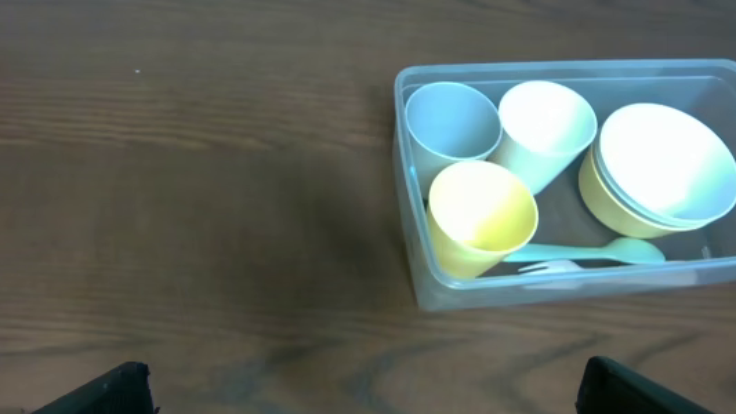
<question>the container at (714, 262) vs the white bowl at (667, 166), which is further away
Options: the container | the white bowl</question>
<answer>the white bowl</answer>
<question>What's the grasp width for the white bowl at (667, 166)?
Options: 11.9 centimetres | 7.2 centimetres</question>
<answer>11.9 centimetres</answer>
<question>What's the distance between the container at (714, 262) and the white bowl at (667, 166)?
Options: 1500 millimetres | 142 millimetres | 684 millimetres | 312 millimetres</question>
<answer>142 millimetres</answer>
